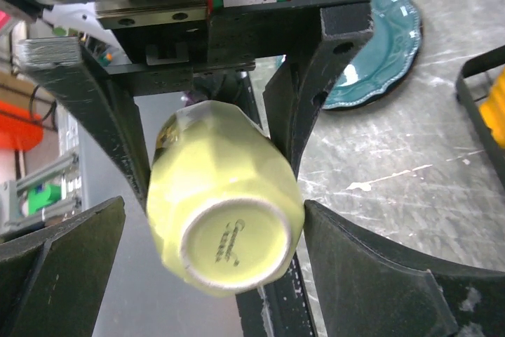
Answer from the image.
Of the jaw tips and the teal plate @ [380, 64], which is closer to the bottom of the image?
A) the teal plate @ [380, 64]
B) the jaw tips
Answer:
B) the jaw tips
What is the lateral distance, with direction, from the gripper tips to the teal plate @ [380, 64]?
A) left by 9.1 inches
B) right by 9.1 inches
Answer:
B) right by 9.1 inches
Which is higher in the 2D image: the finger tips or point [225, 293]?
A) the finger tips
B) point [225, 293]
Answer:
A) the finger tips
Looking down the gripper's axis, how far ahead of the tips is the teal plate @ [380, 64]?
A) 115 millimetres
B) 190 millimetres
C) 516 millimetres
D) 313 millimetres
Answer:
D) 313 millimetres
